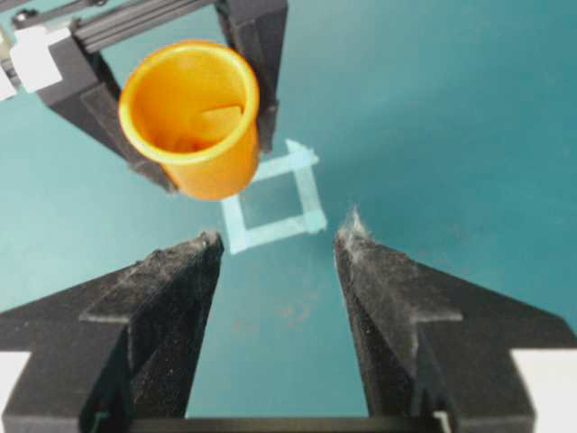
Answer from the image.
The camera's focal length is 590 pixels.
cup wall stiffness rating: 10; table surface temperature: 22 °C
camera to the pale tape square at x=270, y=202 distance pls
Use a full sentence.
Looking through the camera, the pale tape square at x=270, y=202 is about 40.2 centimetres away.
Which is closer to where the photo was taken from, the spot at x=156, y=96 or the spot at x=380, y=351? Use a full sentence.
Between the spot at x=156, y=96 and the spot at x=380, y=351, the one that comes first in depth is the spot at x=380, y=351.
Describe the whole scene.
A teal surface is seen from above, with a square outline of pale tape on it. An orange cup with something orange inside is held between the dark fingers of a gripper at the top left. Another pair of dark gripper fingers reaches in from the bottom of the view.
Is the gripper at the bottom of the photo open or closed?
It is open.
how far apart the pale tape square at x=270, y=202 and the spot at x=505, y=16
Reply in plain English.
Straight-line distance, the pale tape square at x=270, y=202 to the spot at x=505, y=16: 21.5 centimetres.
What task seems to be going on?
Moving or tipping a cup over the table
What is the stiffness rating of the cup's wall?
10
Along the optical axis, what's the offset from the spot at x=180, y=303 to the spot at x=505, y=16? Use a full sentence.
The distance from the camera to the spot at x=505, y=16 minus the distance to the spot at x=180, y=303 comes out to 30.1 centimetres.
